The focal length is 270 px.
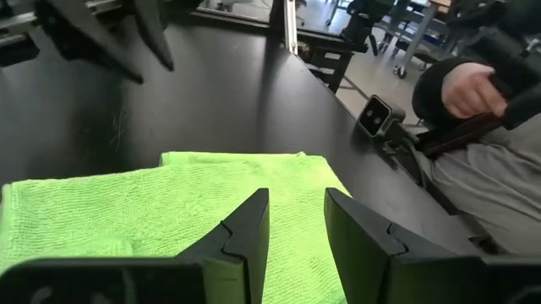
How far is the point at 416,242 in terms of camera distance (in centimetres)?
6.3

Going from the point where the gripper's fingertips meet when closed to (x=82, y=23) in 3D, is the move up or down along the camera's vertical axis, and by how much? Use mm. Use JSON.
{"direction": "up", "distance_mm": 116}

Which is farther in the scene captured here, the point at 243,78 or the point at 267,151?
the point at 243,78

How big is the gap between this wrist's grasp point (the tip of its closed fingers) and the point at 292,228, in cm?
10.5

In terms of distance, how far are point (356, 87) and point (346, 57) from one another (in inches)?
78.71

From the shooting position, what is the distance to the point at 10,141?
0.739ft

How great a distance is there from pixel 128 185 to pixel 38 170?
0.256 ft

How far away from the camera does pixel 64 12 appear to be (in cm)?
19.3

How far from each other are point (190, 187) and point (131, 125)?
0.120 meters

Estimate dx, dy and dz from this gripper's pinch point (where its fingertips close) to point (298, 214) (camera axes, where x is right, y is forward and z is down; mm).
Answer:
(11, 108, 29)

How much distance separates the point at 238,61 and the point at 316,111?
19.0 centimetres

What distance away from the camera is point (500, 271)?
1.38 inches

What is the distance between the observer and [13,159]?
0.212 m

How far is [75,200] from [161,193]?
5.4 centimetres

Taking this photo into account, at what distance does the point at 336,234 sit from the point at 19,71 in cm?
39.6

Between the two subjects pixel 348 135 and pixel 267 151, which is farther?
pixel 348 135

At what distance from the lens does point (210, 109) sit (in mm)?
343

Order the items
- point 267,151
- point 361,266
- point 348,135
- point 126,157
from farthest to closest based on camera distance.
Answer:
point 348,135 → point 267,151 → point 126,157 → point 361,266

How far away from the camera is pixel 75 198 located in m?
0.181

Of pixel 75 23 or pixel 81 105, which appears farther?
pixel 81 105

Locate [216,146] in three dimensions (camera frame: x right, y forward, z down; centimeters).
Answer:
(-5.8, 28.6, -0.9)

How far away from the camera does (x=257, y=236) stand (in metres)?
0.072

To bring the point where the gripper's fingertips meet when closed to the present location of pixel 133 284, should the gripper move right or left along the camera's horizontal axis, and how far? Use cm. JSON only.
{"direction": "left", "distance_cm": 2.8}

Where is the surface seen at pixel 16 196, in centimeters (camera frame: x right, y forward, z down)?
(-16.2, 17.1, 2.6)

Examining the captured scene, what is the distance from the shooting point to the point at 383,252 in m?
0.061

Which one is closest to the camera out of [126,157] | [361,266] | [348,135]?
[361,266]

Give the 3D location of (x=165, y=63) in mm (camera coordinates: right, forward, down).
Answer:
(-91, 230, -77)
